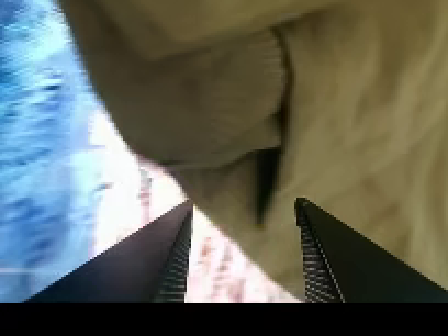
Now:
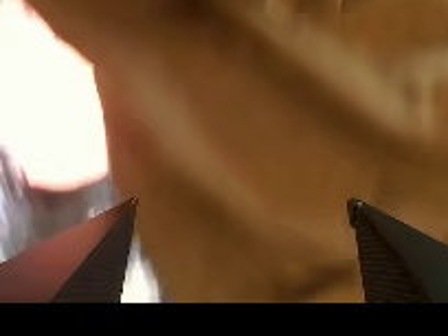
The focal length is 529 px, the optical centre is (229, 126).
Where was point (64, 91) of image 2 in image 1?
out of view
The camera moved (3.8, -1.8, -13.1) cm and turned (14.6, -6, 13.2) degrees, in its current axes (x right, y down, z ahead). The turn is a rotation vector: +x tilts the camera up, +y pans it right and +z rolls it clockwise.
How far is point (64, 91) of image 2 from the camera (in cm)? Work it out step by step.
Match in image 1: out of view, so can't triangulate
Estimated depth ≈ 22.7 cm
